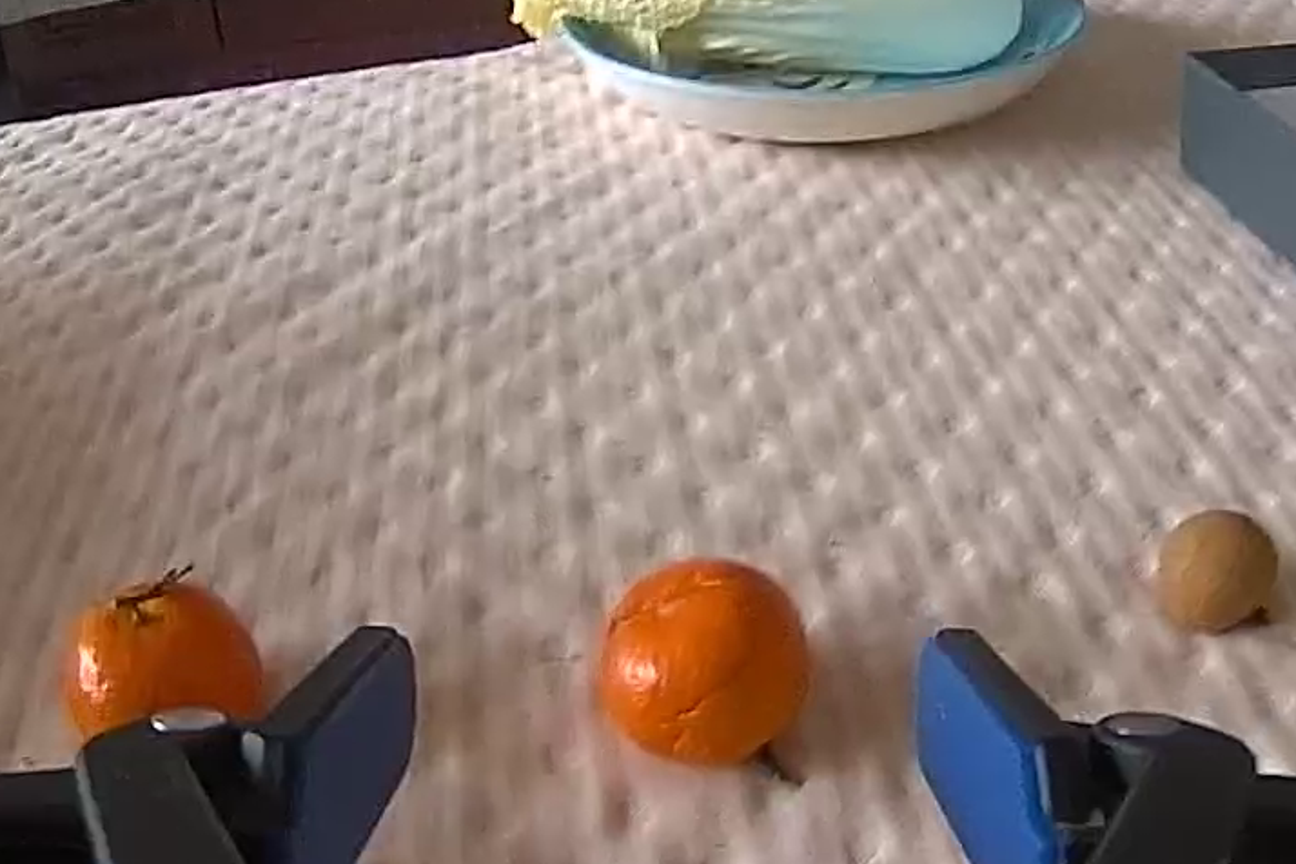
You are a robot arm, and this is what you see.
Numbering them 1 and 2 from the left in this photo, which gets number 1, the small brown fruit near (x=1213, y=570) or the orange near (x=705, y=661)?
the orange
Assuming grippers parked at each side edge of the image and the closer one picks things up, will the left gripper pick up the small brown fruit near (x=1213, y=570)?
no
